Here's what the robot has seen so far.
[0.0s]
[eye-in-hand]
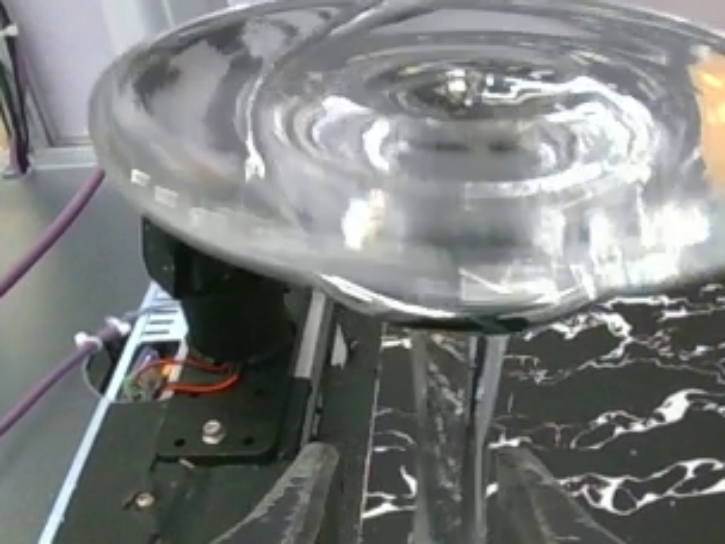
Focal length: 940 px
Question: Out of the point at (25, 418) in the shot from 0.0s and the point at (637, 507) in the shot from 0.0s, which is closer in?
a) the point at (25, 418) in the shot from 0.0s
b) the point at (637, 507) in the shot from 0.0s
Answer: b)

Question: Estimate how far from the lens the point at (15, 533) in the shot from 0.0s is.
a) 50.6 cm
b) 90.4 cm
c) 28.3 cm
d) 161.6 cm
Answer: a)

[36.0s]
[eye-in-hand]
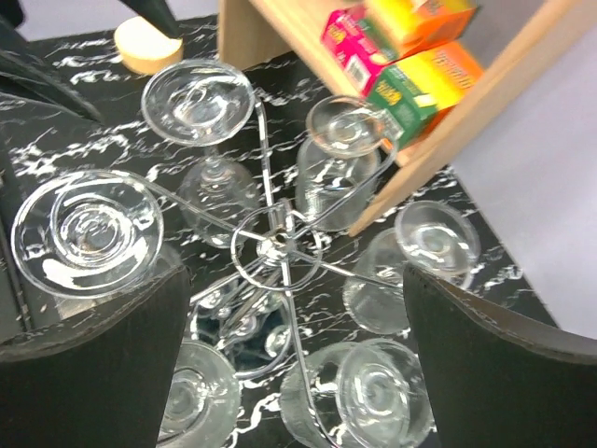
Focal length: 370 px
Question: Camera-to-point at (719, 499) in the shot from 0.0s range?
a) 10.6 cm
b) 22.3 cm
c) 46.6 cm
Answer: c)

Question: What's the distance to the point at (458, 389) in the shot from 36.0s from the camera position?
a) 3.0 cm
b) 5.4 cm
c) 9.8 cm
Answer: c)

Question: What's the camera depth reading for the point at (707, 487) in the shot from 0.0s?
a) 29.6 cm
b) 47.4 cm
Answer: b)

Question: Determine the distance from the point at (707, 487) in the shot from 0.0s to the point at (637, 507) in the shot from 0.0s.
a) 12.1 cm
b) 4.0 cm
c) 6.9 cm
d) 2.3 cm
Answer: b)

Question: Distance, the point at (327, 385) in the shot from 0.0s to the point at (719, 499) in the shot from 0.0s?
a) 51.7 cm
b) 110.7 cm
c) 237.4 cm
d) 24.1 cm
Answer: d)

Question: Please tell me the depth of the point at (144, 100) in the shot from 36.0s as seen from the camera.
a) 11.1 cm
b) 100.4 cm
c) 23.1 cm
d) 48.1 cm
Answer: c)

